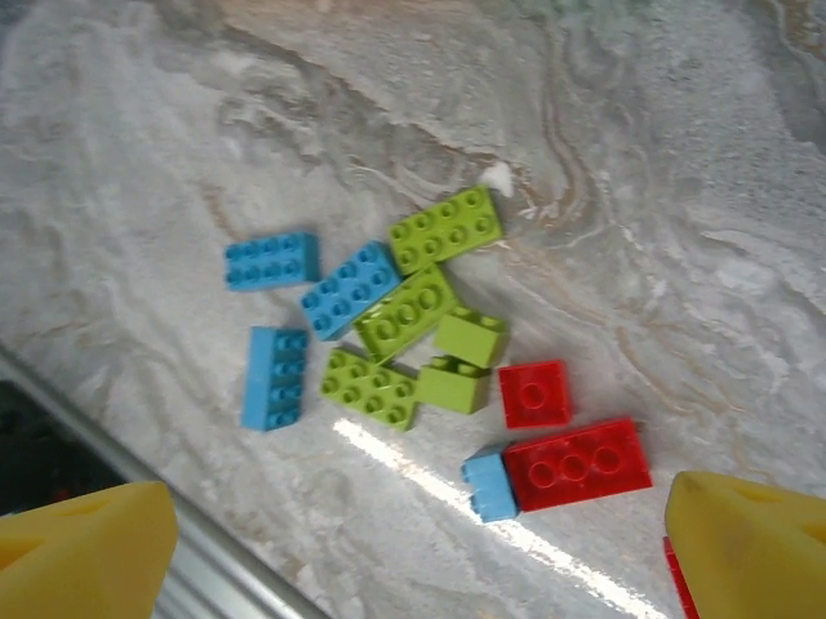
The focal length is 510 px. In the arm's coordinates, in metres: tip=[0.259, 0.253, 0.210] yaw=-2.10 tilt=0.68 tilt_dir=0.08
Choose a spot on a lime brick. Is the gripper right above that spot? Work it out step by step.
Lime brick: at (460, 225)
Going straight down, the gripper lands at: (565, 412)
Offset right in the image ≈ -0.054 m
Offset up in the image ≈ 0.103 m
Image right, in the arm's axes = (cos(yaw), sin(yaw)) = (cos(-2.10), sin(-2.10)) = (-0.505, -0.863)
Image up, in the arm's axes = (-sin(yaw), cos(yaw)) = (0.863, -0.505)
Move = offset right · image right + offset up · image up = -0.054 · (-0.505, -0.863) + 0.103 · (0.863, -0.505) = (0.116, -0.005) m
Target = tip + move = (0.259, 0.253) + (0.116, -0.005) = (0.375, 0.248) m
Length of the move = √(0.116² + (-0.005)²) = 0.116 m
Lined up (within 0.02 m)? 0.116 ≥ 0.02, so no
